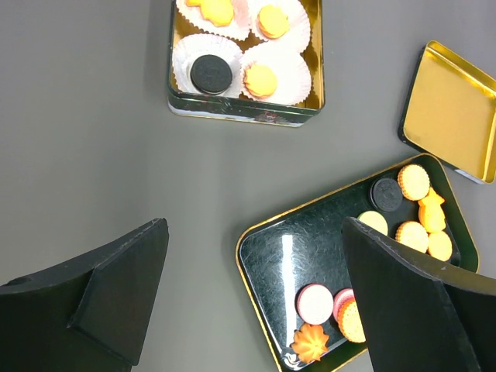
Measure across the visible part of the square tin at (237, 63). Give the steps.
Actual span ≈ 17.8 cm
Edge pixels: (167, 63), (323, 63)
Span in the image = 323 − 167 = 156 px
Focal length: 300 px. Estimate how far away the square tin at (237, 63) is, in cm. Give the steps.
Depth = focal length × actual span ÷ span in the image = 300 × 17.8 ÷ 156 = 34.2 cm
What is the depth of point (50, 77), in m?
0.312
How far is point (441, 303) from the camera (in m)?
0.068
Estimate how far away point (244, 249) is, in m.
0.339
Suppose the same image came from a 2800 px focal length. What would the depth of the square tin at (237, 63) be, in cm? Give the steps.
Depth = focal length × actual span ÷ span in the image = 2800 × 17.8 ÷ 156 = 319.5 cm
